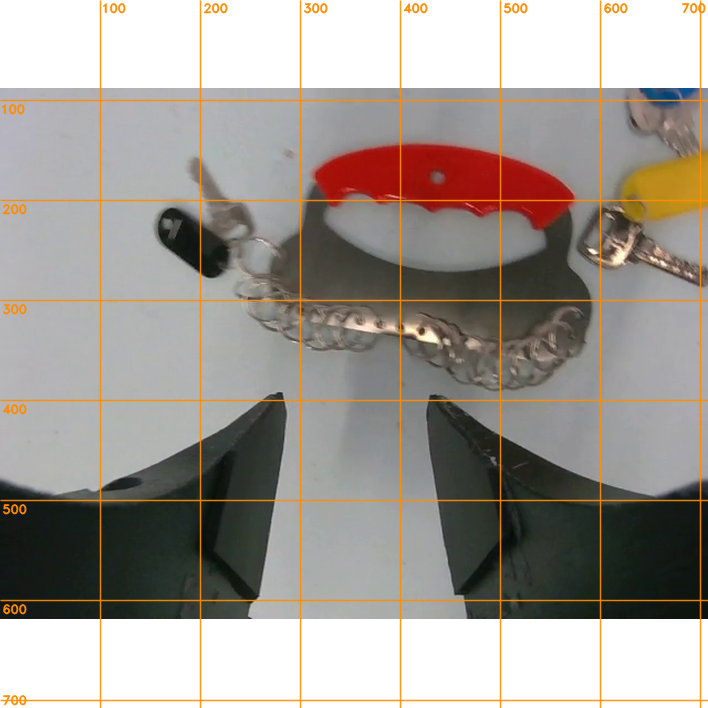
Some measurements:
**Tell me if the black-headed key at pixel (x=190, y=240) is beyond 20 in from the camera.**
No

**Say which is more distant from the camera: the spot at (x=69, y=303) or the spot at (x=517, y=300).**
spot at (x=69, y=303)

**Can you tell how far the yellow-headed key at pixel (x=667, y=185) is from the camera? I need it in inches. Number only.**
6.8

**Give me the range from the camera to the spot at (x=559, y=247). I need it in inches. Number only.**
7.4

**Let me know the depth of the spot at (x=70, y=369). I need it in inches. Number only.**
10.0

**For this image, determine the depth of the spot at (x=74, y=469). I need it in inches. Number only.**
10.2

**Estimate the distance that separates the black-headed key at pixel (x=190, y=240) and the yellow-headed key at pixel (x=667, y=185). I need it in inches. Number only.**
8.6

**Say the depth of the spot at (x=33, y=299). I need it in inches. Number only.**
10.1

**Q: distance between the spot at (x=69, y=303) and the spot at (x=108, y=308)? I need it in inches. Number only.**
1.1

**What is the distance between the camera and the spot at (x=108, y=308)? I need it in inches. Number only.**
9.6

